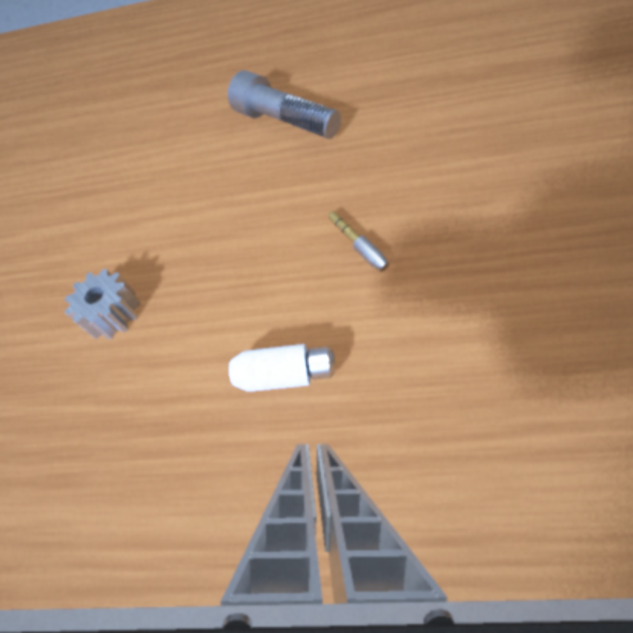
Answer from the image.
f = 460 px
In terms of depth, which comes first from the camera: the surface at column 568, row 37 or the gear @ column 107, row 309?
the gear @ column 107, row 309
Of the bolt @ column 279, row 104 and the plug @ column 282, row 367, which is a longer way from the camera?
the bolt
Of the surface at column 243, row 346 and the surface at column 11, row 219, which sits deeper in the scene?
the surface at column 11, row 219
please estimate depth for the surface at column 90, row 512
Round it.
22 centimetres
The surface at column 237, row 460 closer than 30 centimetres to the lens?
yes
I'd like the distance from the camera to the surface at column 620, row 150. Round it.
29 centimetres
Between the plug @ column 282, row 367 and the surface at column 243, row 346, what's the distance? Round it.
4 centimetres
What's the depth of the surface at column 424, row 340 in this frame? Round it.
25 centimetres
